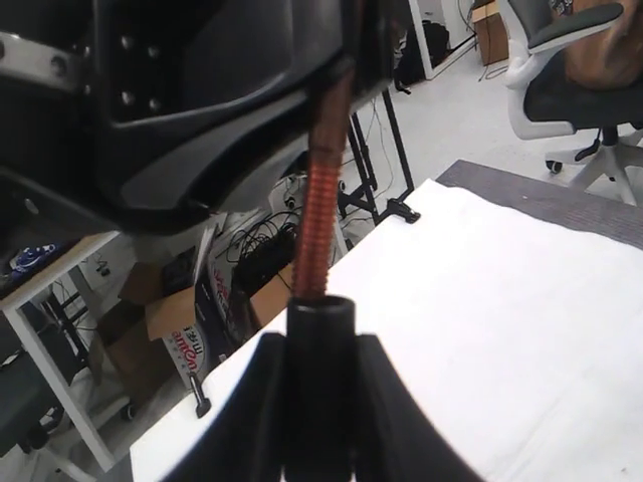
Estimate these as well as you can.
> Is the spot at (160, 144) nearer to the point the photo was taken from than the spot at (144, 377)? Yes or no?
yes
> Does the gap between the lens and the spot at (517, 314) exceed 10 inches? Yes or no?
yes
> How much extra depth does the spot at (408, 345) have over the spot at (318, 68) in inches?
17.3 inches
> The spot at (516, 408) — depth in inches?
17.0 inches
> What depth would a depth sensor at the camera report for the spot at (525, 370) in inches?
18.0 inches
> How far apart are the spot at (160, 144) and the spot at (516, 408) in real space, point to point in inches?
16.2 inches
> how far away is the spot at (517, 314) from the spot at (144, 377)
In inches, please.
49.5 inches
